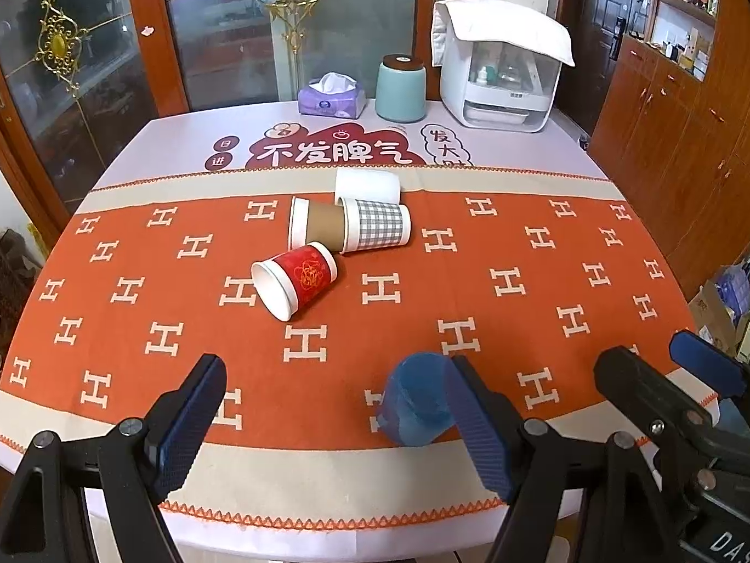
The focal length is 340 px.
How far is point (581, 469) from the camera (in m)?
0.057
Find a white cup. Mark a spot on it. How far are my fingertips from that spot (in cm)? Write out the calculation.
Where the fingertips would meet: pixel (335, 353), depth ≈ 13.1 cm
White cup: pixel (367, 186), depth ≈ 46.8 cm
Ahead = object depth - fingertip depth = 46.8 - 13.1 = 33.7 cm
Right of the fingertips ≈ 4.4 cm
Down from the fingertips ≈ -14.6 cm
Straight-line distance = √(ahead² + right² + down²) = √(33.7² + 4.4² + (-14.6)²) = 37.0 cm
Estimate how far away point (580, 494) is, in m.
0.235
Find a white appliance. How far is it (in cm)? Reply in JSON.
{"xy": [500, 68], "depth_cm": 59.8}
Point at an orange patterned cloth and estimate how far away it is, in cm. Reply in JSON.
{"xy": [509, 259], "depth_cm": 45.0}
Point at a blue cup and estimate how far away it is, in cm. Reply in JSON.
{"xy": [412, 404], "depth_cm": 23.3}
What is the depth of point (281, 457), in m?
0.295
